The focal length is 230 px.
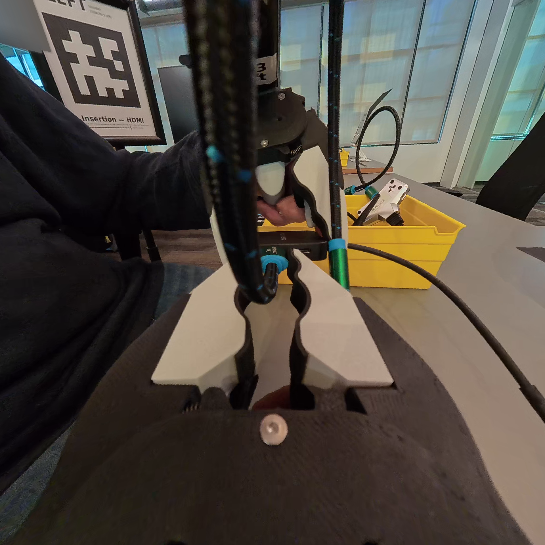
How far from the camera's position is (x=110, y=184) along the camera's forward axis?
303mm

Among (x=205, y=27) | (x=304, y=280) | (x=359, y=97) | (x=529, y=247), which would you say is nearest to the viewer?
(x=205, y=27)

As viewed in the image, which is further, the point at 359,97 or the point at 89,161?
the point at 359,97

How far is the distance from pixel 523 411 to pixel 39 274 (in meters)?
0.439

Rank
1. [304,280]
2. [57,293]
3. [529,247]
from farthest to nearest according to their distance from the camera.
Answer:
[529,247], [57,293], [304,280]

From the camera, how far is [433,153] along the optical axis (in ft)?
14.271

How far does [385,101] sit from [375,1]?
1319mm

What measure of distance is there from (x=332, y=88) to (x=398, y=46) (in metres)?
5.479

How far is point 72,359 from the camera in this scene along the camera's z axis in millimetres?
221

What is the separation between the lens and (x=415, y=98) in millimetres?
4048

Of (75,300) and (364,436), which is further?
(75,300)

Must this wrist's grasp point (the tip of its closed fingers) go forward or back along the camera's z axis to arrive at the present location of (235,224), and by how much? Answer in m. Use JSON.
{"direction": "back", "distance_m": 0.102}

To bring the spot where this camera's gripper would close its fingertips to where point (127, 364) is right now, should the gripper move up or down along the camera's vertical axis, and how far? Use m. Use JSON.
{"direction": "down", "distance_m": 0.042}

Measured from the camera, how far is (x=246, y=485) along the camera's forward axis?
0.042 metres

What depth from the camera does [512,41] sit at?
130.77 inches

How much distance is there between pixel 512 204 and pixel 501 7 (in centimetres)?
477.8

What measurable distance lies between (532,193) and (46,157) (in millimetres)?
1311

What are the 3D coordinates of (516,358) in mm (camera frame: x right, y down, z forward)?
(248, 88, 233)

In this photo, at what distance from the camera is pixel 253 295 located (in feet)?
0.242

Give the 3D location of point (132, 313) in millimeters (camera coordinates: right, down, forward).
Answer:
(-183, 54, 299)

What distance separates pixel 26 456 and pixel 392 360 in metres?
0.296

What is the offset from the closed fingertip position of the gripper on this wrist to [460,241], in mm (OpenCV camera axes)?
(412, -54, 349)

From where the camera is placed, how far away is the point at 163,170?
11.74 inches

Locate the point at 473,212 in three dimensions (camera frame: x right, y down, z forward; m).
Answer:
(0.607, -0.182, 0.691)

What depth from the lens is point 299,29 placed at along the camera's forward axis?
375.2cm

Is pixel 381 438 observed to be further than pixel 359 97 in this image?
No

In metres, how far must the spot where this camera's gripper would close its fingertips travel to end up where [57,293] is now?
0.225
